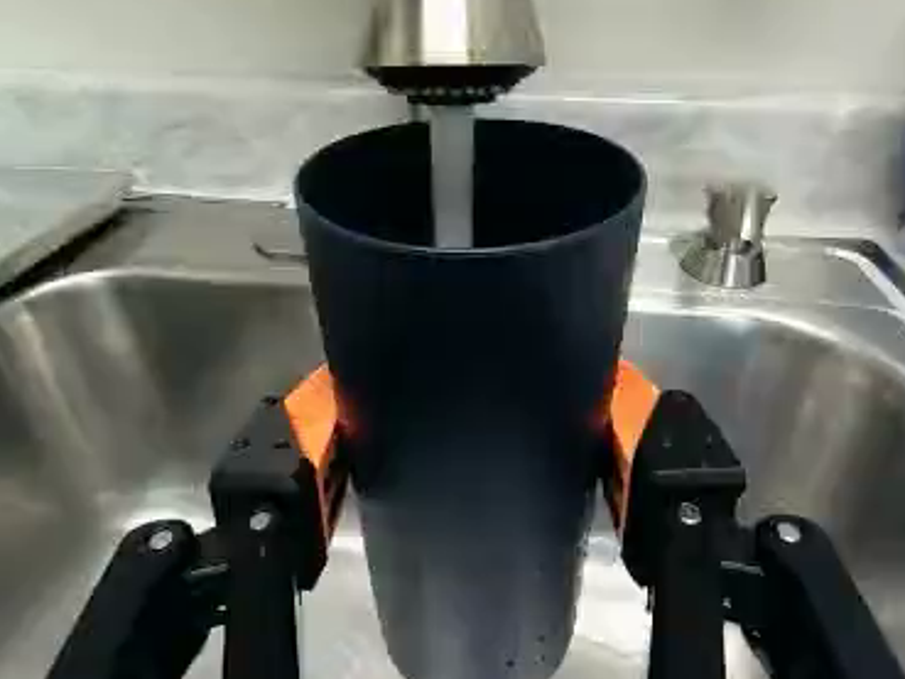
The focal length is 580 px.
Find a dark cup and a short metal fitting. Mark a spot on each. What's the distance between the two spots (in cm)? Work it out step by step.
Dark cup: pixel (472, 417), depth ≈ 11.5 cm
Short metal fitting: pixel (732, 236), depth ≈ 36.5 cm
Difference in the image plane ≈ 17.1 cm
Depth difference = 36.5 - 11.5 = 25.0 cm
Total distance = √(difference in the image plane² + depth difference²) = √(17.1² + 25.0²) = 30.3 cm
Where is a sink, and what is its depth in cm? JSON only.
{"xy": [33, 442], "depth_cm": 38.2}
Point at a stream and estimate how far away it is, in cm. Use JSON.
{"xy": [452, 172], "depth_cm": 16.2}
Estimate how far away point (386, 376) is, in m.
0.116
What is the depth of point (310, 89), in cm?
45.8
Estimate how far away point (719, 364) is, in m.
0.353
